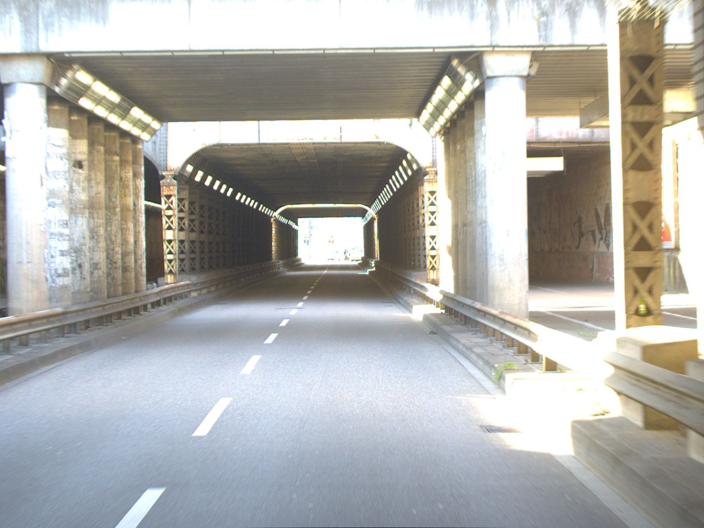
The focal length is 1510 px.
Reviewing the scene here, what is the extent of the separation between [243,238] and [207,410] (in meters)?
52.6

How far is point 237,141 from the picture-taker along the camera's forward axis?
4497cm

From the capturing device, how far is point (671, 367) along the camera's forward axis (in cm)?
1114

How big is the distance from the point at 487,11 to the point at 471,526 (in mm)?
16193

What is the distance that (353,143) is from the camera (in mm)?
44884

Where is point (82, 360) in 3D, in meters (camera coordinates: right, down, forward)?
(-3.92, 1.39, 21.96)

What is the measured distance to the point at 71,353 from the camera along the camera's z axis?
2195 cm

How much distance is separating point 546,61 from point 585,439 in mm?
13478

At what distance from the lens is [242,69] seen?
86.8 feet

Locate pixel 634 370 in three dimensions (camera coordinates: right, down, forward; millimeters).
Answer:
(2146, 806, 11440)

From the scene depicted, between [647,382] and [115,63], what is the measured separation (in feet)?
53.7

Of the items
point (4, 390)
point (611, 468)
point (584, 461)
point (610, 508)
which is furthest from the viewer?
point (4, 390)

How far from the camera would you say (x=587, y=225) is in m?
57.4

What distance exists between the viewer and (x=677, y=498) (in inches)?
339

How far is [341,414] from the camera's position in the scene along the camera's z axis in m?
14.5

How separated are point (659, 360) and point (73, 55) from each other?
49.3 feet

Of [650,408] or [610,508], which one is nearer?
[610,508]

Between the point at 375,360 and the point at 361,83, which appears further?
the point at 361,83

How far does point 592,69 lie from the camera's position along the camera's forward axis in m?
26.6

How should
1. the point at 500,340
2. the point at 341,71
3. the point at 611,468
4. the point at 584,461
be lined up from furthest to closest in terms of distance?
the point at 341,71 → the point at 500,340 → the point at 584,461 → the point at 611,468

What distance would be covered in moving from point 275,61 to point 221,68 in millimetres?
1250

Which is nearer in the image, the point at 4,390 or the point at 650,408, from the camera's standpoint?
the point at 650,408

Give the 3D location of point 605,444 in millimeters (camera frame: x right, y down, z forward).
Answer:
(1832, 1297, 10881)
